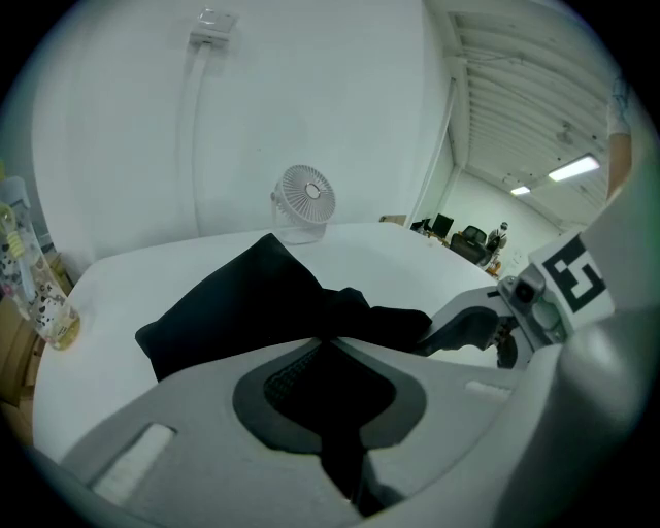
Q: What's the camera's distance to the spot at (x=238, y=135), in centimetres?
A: 29.0 cm.
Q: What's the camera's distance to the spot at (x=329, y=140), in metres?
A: 0.473 m.
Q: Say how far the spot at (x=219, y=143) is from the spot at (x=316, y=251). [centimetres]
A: 35.2 cm.
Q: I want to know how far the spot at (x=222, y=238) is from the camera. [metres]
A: 0.327 m.
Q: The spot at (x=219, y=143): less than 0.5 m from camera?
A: Yep.
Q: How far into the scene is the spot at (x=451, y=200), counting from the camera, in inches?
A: 155.5 in.
